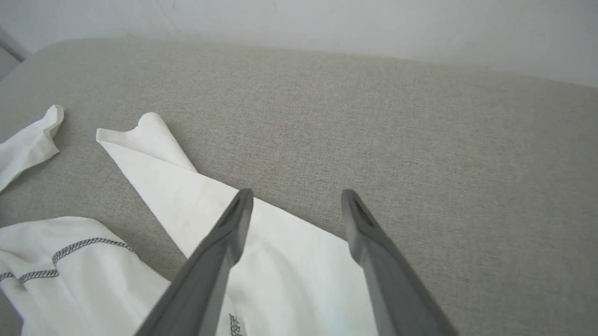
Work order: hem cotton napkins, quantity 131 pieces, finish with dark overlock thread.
> How long would a straight line from the point @ column 305, row 261 to the spot at column 507, row 109 be in mm? Use a full sentence.
The vector from the point @ column 305, row 261 to the spot at column 507, row 109 has a length of 293 millimetres.
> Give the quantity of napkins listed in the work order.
The work order lists 131 pieces.
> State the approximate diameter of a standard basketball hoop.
A standard basketball hoop is about 46 centimetres (18 inches) in diameter.
> Need depth of the spot at column 507, row 109 from the camera. (in mm) Use a full sentence.
The range from the camera to the spot at column 507, row 109 is 263 millimetres.
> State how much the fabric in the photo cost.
Can't tell from the photo.
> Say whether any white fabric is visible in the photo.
Yes, there is.
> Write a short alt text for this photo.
Two gripper fingers reach over white fabric lying on a grey surface.
